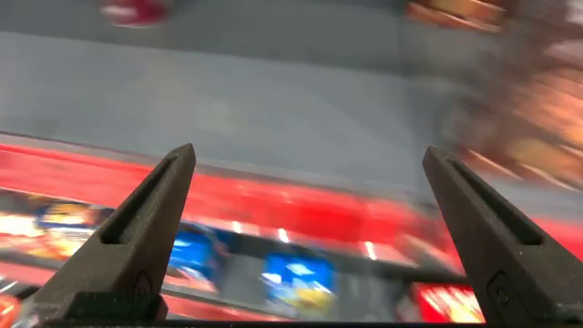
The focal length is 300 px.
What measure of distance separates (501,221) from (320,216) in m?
0.123

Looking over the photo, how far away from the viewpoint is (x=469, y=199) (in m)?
0.092

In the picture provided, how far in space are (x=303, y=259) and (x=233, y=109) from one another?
28.3 centimetres

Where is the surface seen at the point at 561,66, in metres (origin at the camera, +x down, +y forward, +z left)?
(-0.045, 0.138, -0.128)

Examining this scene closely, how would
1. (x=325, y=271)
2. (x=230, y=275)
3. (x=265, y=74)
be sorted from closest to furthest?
(x=265, y=74)
(x=325, y=271)
(x=230, y=275)

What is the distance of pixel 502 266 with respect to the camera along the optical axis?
7.6 centimetres

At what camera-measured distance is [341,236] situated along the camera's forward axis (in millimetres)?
208

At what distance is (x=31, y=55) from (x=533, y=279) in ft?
1.284

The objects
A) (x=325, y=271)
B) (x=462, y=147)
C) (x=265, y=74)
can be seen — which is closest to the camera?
(x=462, y=147)

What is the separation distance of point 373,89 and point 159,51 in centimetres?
20.3

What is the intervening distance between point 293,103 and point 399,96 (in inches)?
3.37

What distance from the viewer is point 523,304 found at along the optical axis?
0.228ft

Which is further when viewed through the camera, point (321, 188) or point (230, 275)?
point (230, 275)

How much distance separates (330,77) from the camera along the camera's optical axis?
255 millimetres

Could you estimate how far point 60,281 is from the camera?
6.4cm

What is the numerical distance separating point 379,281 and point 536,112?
44.9 centimetres

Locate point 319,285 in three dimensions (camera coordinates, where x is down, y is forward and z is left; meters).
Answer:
(0.174, 0.420, -0.043)

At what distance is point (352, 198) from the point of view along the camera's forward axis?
0.612ft

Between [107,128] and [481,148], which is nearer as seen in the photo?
[481,148]

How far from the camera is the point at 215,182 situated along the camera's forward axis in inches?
7.85

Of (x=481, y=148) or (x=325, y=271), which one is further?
(x=325, y=271)

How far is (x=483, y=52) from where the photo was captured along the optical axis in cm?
27.3

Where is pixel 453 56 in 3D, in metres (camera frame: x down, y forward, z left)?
(-0.098, 0.272, -0.151)
